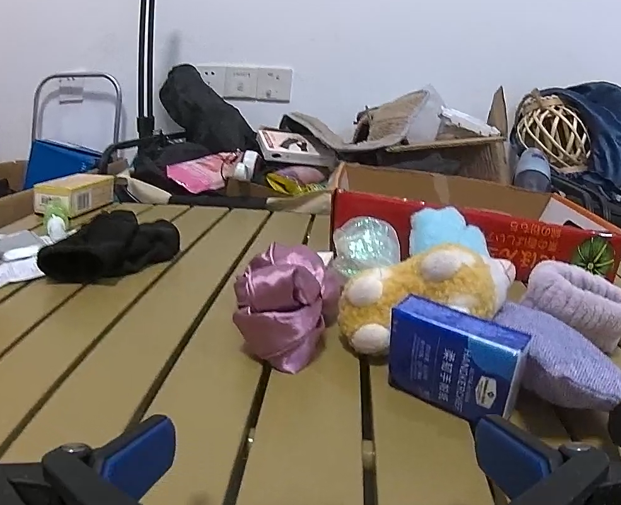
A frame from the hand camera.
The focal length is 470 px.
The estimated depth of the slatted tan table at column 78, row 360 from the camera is 0.270 m.
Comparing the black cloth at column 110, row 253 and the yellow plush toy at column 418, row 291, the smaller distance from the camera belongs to the yellow plush toy.
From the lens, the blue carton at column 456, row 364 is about 0.228 m away.
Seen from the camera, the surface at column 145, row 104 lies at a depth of 0.953 m.
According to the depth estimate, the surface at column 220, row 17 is 1.124 m from the camera.
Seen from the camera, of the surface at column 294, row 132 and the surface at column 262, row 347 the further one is the surface at column 294, row 132.
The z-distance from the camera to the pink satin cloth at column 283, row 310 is 0.268 m.
